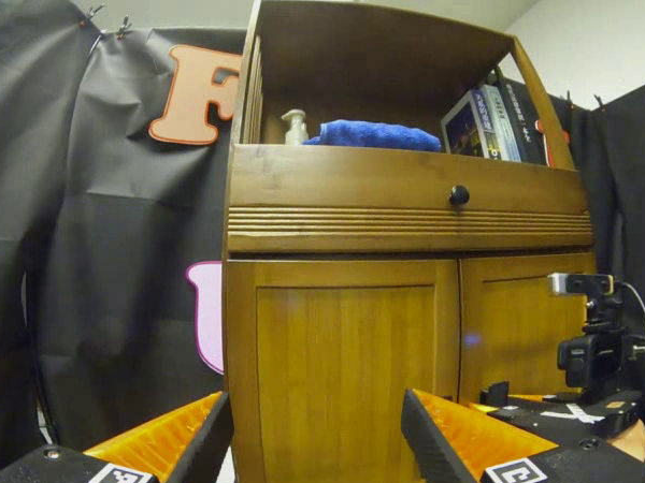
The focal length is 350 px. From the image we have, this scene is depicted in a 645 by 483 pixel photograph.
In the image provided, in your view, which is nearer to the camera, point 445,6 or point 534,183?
point 534,183

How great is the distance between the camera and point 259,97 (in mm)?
627

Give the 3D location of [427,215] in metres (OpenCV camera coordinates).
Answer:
(0.130, -0.037, 0.412)

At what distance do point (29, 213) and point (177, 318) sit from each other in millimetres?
400

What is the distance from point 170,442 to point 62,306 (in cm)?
61.5

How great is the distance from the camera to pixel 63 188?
556 millimetres

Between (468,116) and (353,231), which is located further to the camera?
(468,116)

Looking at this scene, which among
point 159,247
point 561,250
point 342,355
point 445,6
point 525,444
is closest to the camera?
point 525,444

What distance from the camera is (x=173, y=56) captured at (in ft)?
2.499

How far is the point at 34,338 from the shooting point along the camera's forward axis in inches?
17.99

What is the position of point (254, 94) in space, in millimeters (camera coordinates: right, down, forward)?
(-123, -305, 568)

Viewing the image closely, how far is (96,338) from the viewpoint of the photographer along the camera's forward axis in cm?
54.9

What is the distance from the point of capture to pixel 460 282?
39.9 cm

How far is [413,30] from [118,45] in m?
0.798

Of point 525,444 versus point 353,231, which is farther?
point 353,231

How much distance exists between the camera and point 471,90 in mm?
654

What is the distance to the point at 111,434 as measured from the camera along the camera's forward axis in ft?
1.662

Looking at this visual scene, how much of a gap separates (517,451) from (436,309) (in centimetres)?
31.5

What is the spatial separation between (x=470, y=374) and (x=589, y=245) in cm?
32.3

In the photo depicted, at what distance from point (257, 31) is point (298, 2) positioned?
0.357ft

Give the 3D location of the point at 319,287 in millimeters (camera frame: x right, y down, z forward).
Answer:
(-3, 57, 374)

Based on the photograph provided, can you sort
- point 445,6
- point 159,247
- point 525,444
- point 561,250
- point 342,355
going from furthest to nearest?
point 445,6
point 159,247
point 561,250
point 342,355
point 525,444

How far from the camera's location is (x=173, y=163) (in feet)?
2.396
